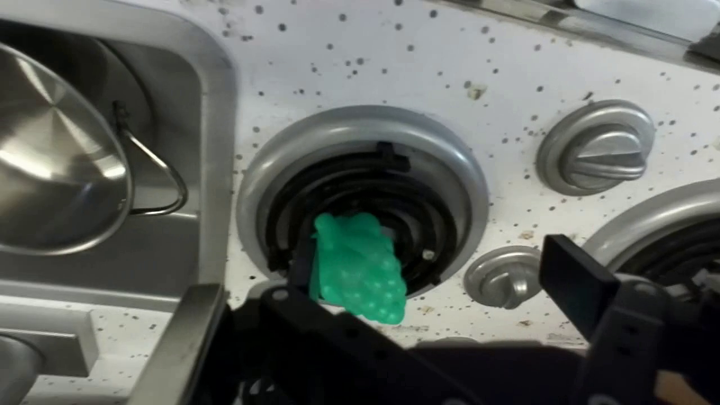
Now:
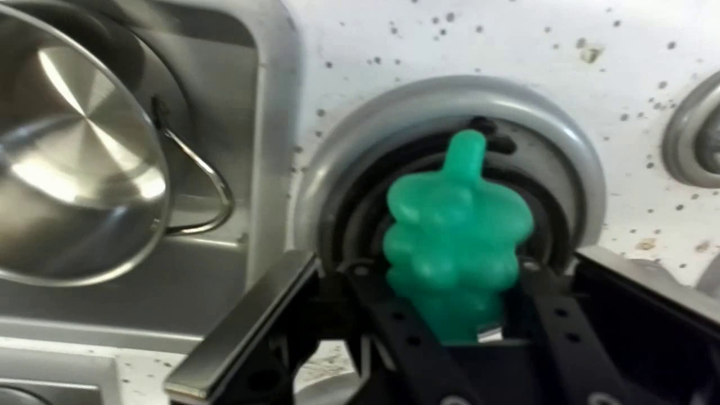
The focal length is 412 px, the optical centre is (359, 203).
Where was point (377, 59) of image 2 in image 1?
[301, 91]
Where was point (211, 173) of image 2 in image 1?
[165, 168]
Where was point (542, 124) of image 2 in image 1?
[435, 148]
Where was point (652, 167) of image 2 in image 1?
[528, 178]
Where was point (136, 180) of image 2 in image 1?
[101, 161]
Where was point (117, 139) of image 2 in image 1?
[81, 127]
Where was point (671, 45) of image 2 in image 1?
[540, 88]
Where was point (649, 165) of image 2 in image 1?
[526, 176]
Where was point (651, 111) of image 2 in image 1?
[526, 137]
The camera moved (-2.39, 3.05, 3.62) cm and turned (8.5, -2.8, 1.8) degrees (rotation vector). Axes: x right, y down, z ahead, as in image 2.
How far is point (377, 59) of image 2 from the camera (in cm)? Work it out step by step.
In image 1: (301, 91)
Lens distortion: small
Corrected for the turn = (301, 91) rotated by (-8.5, 2.8, -1.8) degrees = (320, 156)
Parallax in y = 156 − 59 = 97 px
Pixels from centre = 156 − 203 = -47 px
Depth = (focal length × move down − pixels from centre × move ahead) ÷ parallax = (412 × 3.05 − (-47) × 3.62) ÷ 97 = (1256.6 − (-170.14)) ÷ 97 = 1426.74 ÷ 97 = 14.7 cm
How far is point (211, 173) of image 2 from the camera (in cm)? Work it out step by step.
In image 1: (165, 168)
Lens distortion: small
Corrected for the turn = (165, 168) rotated by (-8.5, 2.8, -1.8) degrees = (189, 235)
Parallax in y = 235 − 173 = 62 px
Pixels from centre = 235 − 203 = 32 px
Depth = (focal length × move down − pixels from centre × move ahead) ÷ parallax = (412 × 3.05 − 32 × 3.62) ÷ 62 = (1256.6 − 115.84) ÷ 62 = 1140.76 ÷ 62 = 18.4 cm
